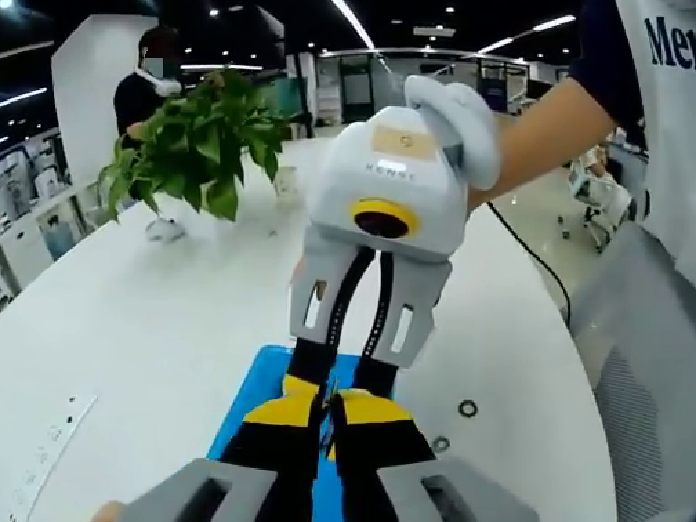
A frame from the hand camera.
What distance separates the spot at (223, 147) from the camera?
0.430m
How much distance separates the camera from the spot at (565, 182)?
3.301m
Estimate the distance between the camera and the container at (253, 397).
0.220m
does the spot at (287, 216) exceed 1m in distance from the camera
(Y/N)
N
Nearer to camera: the spot at (330, 180), or the spot at (247, 343)?
the spot at (330, 180)
Find the depth of the spot at (316, 107).
5.804m
Distance of the spot at (391, 323) from the lens?
0.154m
